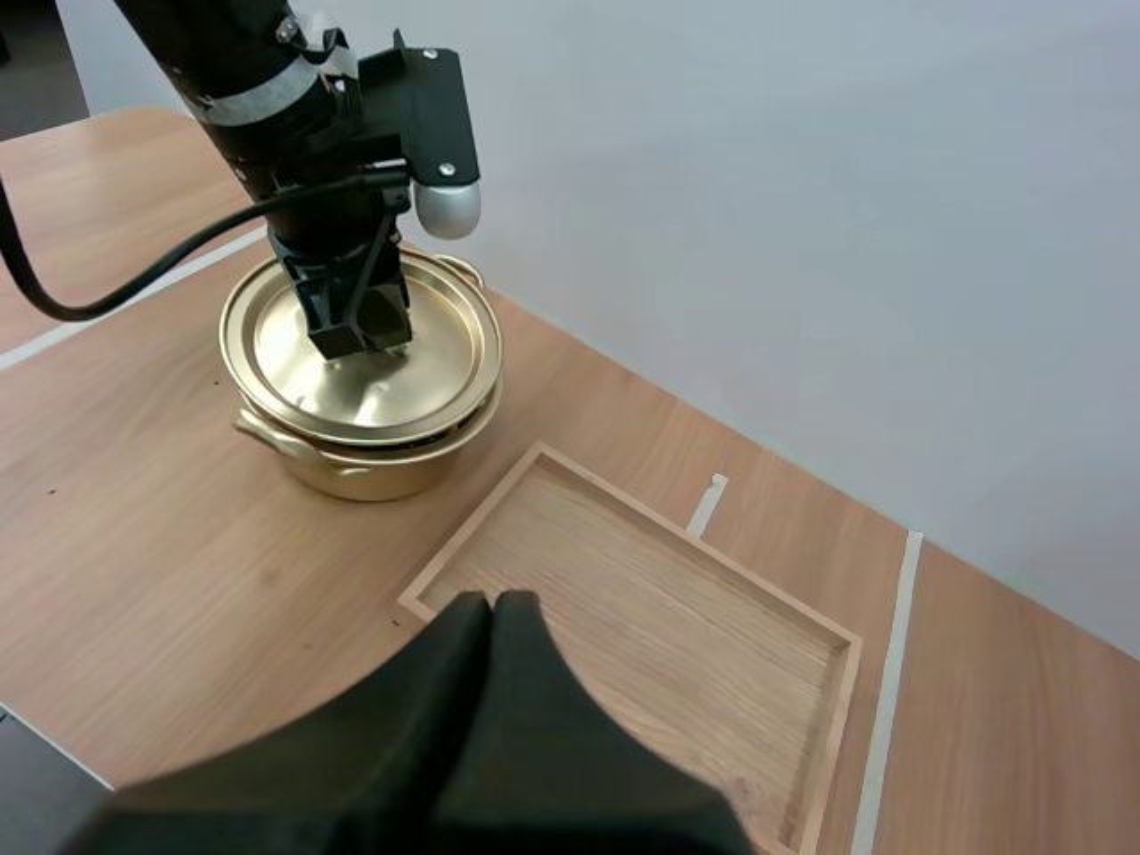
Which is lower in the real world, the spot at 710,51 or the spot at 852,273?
the spot at 852,273

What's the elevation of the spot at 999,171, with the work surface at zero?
26.7 cm

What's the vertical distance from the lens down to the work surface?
38.8 cm

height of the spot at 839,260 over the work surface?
17.6 cm

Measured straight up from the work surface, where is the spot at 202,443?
0.0 cm

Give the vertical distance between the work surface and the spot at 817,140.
23.9 cm

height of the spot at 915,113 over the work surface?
27.5 cm

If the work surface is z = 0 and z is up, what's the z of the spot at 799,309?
12.9 cm

